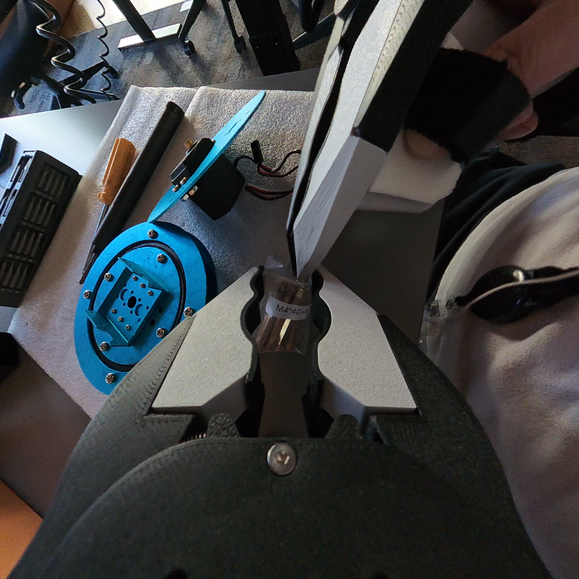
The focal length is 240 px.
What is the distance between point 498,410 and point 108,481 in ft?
0.52

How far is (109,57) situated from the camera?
5.878 feet

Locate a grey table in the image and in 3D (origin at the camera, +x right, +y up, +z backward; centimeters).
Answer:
[47, 131], at (-34.7, 22.6, -34.8)

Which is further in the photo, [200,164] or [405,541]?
[200,164]

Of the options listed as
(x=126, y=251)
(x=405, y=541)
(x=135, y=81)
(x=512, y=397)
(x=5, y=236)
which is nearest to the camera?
(x=405, y=541)

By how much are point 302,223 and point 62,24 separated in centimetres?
372.2

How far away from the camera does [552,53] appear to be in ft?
0.25

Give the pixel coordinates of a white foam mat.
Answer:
(250, 131)

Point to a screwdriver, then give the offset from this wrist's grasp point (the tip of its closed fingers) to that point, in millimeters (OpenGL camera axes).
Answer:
[114, 169], offset (-172, 104, -87)

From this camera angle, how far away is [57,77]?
1955mm

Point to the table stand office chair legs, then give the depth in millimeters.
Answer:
[188,28], 1365 millimeters

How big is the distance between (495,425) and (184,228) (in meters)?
0.24

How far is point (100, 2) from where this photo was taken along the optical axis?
199.5 centimetres

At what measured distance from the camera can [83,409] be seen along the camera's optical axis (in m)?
0.21

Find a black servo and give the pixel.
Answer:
(208, 181)

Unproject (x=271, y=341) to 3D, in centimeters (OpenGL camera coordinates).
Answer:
(-1.1, -3.1, -14.6)

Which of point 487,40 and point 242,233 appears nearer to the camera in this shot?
point 487,40

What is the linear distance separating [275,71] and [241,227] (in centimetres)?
63.9

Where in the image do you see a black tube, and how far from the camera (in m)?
(141, 175), 0.230 m

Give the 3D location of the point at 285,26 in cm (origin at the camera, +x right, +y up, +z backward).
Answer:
(-0.8, 58.3, -53.8)

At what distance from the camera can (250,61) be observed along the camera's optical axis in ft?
4.21

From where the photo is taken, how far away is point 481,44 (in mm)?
93

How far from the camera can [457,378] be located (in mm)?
134
